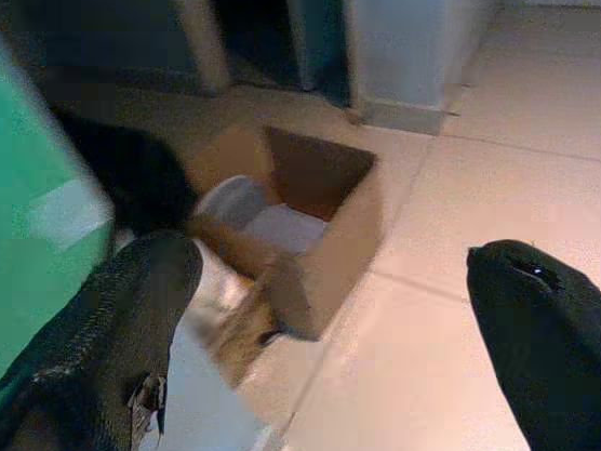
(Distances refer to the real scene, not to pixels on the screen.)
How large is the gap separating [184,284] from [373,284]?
0.906 m

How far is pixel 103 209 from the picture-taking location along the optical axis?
37.6 cm

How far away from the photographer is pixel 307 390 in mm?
854

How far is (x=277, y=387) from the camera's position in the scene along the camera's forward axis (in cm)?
86.9

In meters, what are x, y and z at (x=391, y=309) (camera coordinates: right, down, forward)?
(0.191, 0.177, 0.930)

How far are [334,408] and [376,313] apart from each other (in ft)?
0.695

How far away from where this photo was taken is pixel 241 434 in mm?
681

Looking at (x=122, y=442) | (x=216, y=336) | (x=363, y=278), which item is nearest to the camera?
(x=122, y=442)

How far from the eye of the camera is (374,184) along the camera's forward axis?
0.872m

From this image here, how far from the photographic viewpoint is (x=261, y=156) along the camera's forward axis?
3.470 feet

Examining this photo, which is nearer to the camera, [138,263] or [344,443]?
[138,263]

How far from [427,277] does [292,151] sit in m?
0.406

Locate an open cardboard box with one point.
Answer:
[321, 211]

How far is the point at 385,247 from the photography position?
1.031m

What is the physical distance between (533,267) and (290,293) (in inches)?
30.02

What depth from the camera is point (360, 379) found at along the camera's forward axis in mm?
853

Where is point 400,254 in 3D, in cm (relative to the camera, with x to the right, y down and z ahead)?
(22.7, 6.6, 101.0)

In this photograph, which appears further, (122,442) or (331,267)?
(331,267)
